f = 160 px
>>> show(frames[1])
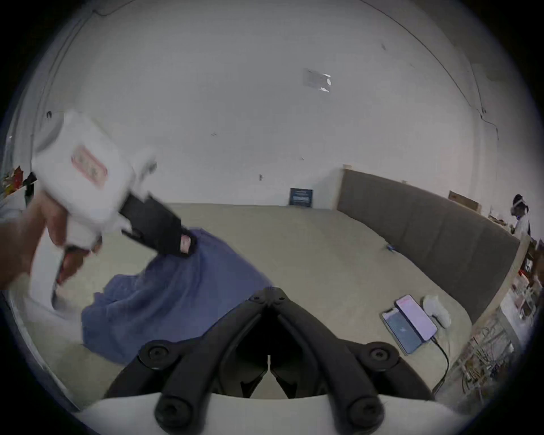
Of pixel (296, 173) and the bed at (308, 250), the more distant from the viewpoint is pixel (296, 173).
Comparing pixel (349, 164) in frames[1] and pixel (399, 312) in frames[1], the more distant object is pixel (349, 164) in frames[1].
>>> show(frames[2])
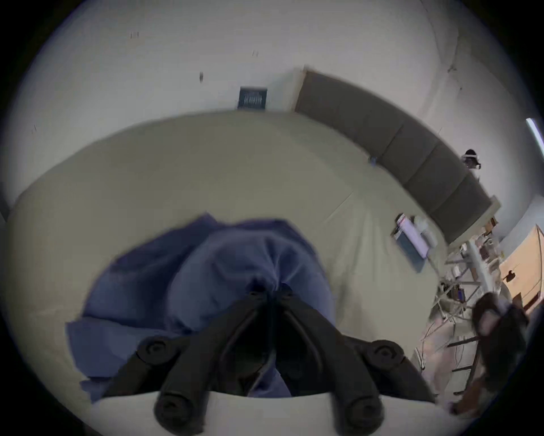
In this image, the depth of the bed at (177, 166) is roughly 32.5 cm.
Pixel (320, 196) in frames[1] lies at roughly 120.2 cm from the camera.
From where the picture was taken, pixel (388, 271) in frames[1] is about 44.6 cm away.
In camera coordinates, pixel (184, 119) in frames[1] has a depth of 84.7 cm.
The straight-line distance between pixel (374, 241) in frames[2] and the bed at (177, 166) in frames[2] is 49.4 cm.
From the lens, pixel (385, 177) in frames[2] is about 50.8 cm away.
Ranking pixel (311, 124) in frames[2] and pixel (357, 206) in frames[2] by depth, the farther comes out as pixel (311, 124) in frames[2].
